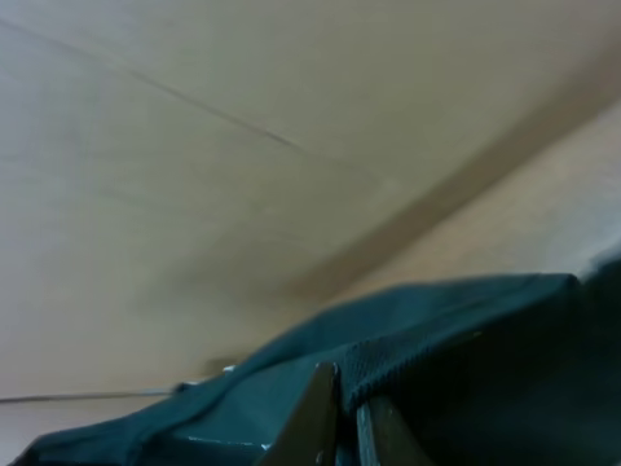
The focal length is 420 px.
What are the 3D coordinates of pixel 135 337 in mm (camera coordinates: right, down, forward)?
(-305, 183, 762)

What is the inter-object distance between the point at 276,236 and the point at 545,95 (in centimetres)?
35.2

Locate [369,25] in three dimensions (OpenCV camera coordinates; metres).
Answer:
(0.048, -0.167, 0.333)

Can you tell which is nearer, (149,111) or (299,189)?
(149,111)

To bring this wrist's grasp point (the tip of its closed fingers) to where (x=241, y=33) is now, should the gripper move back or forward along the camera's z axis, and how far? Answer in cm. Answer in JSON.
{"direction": "forward", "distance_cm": 23.5}

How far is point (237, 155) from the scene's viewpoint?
0.434 m

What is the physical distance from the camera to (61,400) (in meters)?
0.996

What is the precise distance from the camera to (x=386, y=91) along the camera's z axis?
0.386m

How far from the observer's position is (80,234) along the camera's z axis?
505 mm

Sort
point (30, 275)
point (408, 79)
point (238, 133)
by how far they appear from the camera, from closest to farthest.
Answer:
point (408, 79), point (238, 133), point (30, 275)

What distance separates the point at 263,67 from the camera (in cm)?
35.5

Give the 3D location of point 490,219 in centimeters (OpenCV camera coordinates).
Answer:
(23.2, -1.7, 52.1)

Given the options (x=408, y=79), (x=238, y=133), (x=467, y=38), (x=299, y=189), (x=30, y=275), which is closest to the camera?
(x=467, y=38)

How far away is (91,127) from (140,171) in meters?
0.064

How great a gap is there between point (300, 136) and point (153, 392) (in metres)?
0.891

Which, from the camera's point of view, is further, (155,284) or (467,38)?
(155,284)

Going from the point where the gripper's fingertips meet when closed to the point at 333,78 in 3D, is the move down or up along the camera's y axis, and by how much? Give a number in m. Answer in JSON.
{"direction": "up", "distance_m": 0.171}

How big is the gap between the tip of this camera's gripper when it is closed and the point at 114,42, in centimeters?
32.6

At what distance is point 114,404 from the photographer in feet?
3.428

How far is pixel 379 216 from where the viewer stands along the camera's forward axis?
548 mm

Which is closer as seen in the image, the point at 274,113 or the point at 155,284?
the point at 274,113

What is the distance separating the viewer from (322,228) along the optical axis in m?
0.556

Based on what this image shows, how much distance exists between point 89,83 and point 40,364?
26.24 inches

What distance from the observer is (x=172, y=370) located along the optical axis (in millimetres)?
944

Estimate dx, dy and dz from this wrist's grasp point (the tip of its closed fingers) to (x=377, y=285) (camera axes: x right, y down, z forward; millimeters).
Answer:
(99, 49, 569)

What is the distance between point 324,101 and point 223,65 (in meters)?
0.094

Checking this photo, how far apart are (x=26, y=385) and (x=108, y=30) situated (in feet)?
2.779
